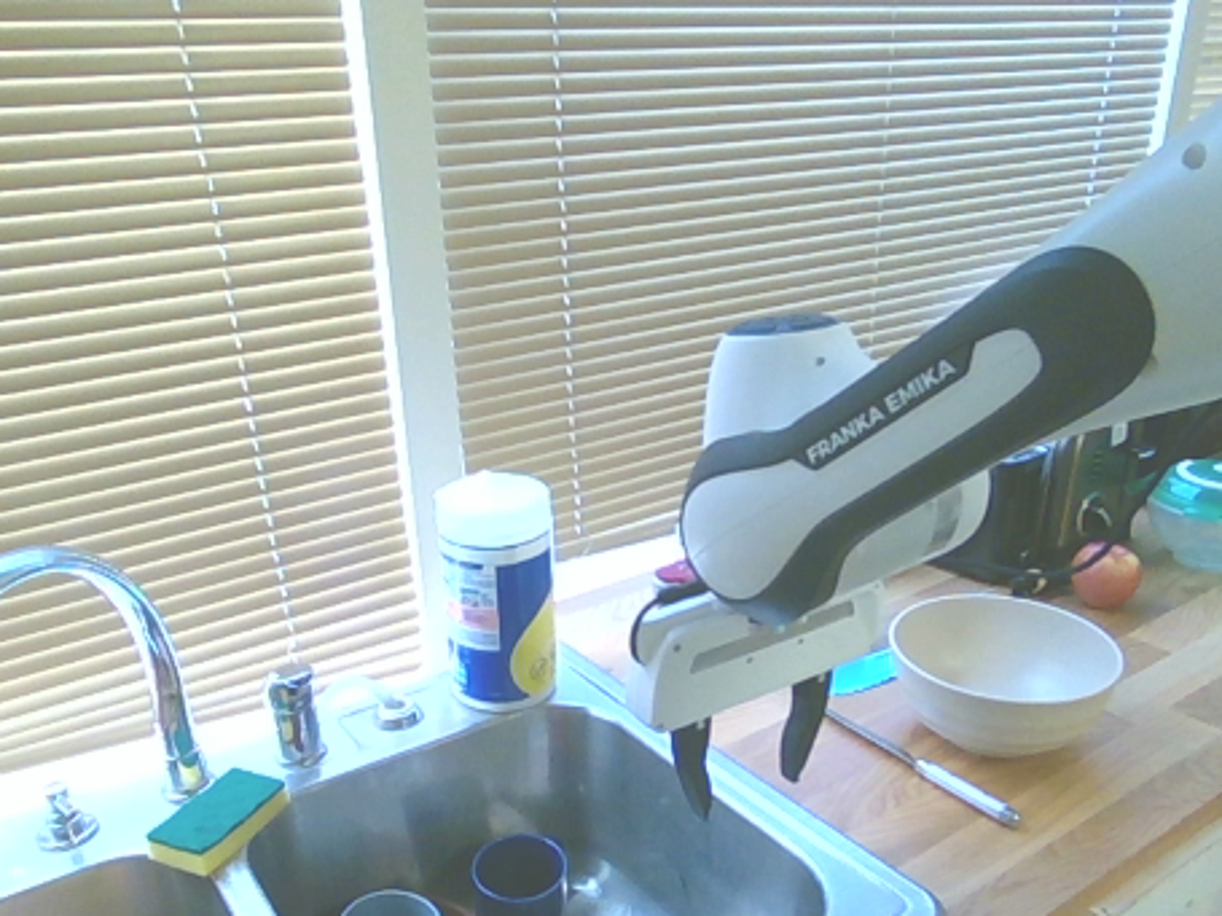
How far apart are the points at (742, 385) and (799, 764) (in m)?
0.31
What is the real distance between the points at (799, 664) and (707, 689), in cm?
7.8
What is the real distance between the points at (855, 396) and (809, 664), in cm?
30.8
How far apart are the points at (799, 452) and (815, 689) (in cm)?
31.2
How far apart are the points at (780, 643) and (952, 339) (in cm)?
31.9
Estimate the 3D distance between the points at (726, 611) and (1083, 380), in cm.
31.2
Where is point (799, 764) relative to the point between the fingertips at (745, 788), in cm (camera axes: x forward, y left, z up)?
0.3, -4.0, 1.7
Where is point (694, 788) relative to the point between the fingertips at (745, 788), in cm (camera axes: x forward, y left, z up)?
-3.6, 4.3, 0.8
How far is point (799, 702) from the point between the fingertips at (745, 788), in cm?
7.6
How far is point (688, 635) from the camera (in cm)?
66.9
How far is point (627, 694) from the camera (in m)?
0.70
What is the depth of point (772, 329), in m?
0.61
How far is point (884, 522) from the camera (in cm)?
48.0
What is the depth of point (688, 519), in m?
0.55
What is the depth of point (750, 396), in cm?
61.7
